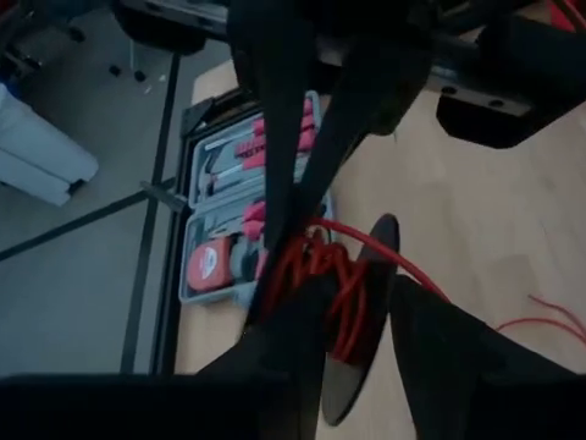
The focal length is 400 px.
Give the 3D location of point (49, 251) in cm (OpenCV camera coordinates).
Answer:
(-135.2, 17.4, 230.1)

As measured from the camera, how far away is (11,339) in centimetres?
208.8

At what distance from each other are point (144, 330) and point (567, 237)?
163.3cm

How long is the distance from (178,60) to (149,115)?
44.7 centimetres

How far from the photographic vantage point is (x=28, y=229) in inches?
99.60

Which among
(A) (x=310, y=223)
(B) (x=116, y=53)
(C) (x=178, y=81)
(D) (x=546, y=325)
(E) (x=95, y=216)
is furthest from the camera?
(B) (x=116, y=53)

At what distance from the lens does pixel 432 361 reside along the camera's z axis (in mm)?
73

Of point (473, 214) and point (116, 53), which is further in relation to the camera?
point (116, 53)

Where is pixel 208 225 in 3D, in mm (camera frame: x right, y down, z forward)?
(-106, 7, 511)

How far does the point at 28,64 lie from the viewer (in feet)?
11.56

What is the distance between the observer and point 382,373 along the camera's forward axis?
0.34 meters

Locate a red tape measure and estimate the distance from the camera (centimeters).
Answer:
(206,262), 47.2 centimeters

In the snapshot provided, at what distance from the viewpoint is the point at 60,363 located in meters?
1.82

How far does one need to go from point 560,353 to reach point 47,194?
2.65 meters

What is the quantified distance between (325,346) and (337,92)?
0.273 ft

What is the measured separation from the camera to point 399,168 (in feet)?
1.41

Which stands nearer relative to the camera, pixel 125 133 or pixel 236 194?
pixel 236 194

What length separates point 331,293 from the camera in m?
0.11
